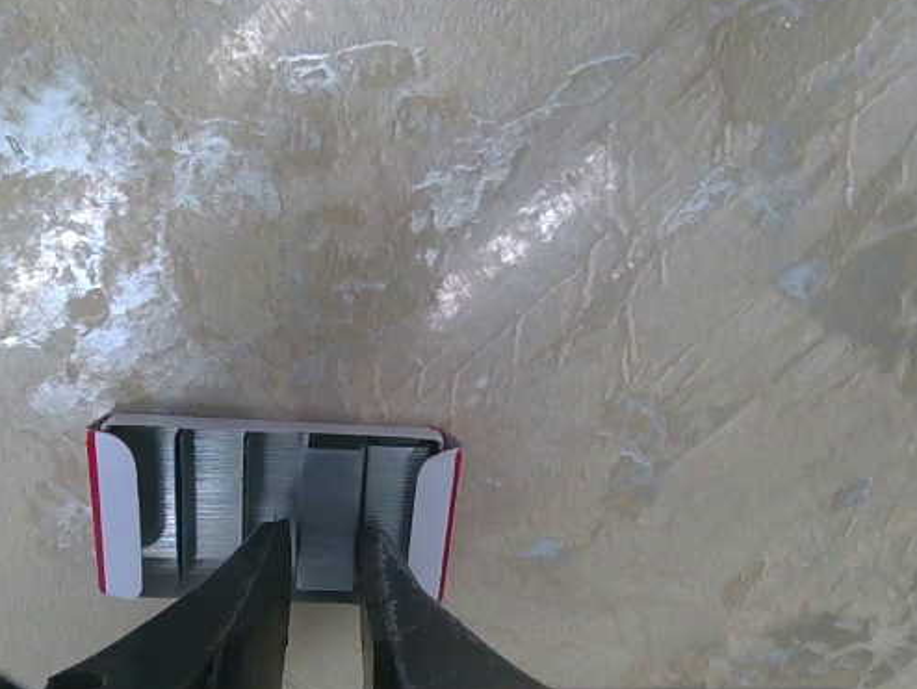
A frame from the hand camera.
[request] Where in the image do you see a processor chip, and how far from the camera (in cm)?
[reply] I don't see the processor chip anywhere in the frame.
[request] Sideways adjustment for the open red-and-white box seen at 158,511 (cm)? Answer in a sentence.
[reply] The TCP must translate sideways to align with the open red-and-white box seen at 158,511, by 3.3 cm left.
